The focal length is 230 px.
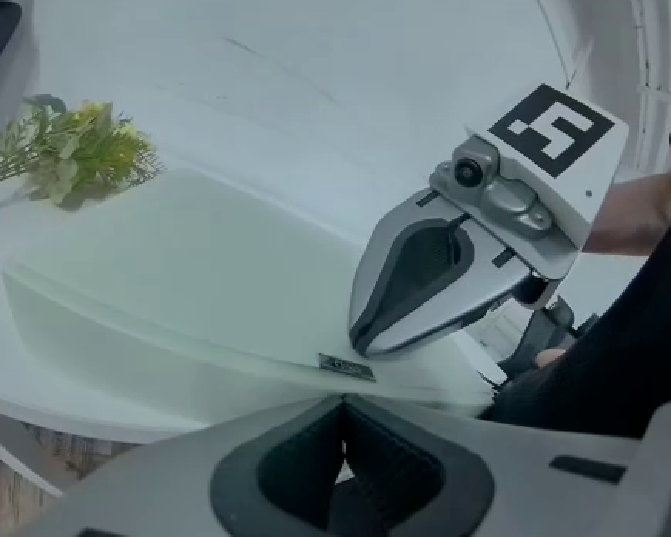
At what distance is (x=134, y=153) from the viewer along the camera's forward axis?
224 millimetres

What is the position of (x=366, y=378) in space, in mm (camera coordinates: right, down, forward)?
(17, 62, 122)

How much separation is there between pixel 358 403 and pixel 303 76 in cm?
69.0

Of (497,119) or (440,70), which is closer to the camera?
(497,119)

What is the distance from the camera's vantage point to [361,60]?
0.515 metres

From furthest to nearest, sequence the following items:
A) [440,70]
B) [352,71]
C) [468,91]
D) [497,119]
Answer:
[468,91]
[440,70]
[352,71]
[497,119]

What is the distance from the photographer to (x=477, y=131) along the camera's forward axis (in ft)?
0.380

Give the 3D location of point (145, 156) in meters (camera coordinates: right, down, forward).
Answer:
(-0.248, -0.149, 0.240)

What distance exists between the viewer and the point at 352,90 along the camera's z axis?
1.831 feet

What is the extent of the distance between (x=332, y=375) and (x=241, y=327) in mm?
56

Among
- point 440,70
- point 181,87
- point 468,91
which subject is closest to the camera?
point 181,87

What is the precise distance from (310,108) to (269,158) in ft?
0.572

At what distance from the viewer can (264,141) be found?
1.828 ft

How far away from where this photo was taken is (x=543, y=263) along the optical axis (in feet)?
0.329

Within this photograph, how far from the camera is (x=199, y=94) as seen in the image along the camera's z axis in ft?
1.422

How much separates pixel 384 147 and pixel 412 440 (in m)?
0.779

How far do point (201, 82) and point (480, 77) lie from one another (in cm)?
91.0

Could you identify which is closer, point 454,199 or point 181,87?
point 454,199

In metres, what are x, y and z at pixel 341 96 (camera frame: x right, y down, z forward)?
(0.017, -0.474, 0.559)

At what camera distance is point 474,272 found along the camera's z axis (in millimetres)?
117

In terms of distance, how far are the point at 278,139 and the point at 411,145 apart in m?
0.437

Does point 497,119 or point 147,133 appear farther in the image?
point 147,133

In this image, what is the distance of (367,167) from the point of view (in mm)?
708
